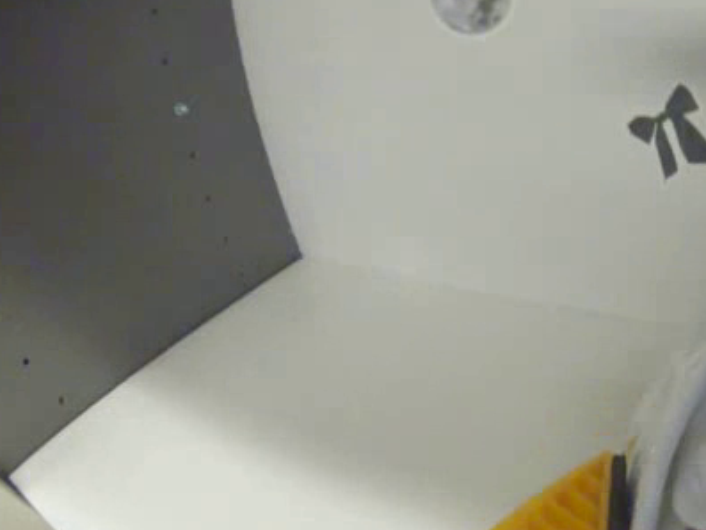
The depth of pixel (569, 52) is 21.9 centimeters.
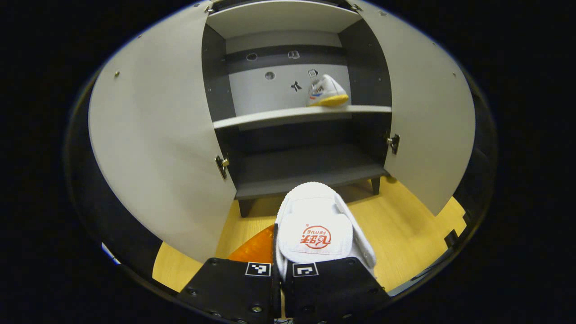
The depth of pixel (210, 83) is 27.9 centimeters.
